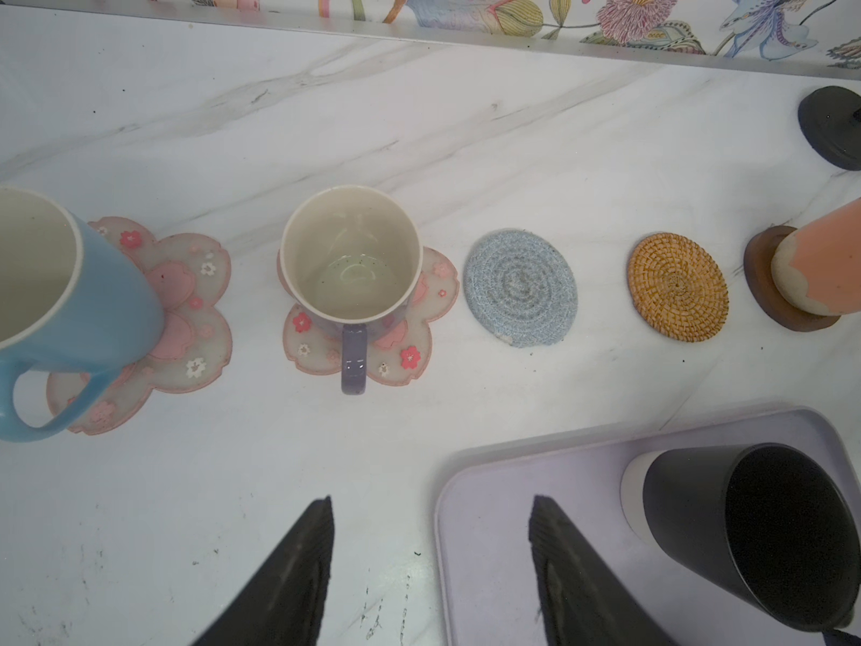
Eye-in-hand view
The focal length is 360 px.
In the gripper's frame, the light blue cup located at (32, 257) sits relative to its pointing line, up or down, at 1.9 cm up.
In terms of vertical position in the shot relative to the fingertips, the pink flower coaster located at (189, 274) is further up.
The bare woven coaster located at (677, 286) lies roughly 36.6 cm from the fingertips.
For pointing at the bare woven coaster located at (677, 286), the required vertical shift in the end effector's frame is down.
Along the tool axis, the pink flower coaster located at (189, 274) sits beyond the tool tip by 21.0 cm.
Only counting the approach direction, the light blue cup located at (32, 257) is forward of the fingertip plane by 14.4 cm.
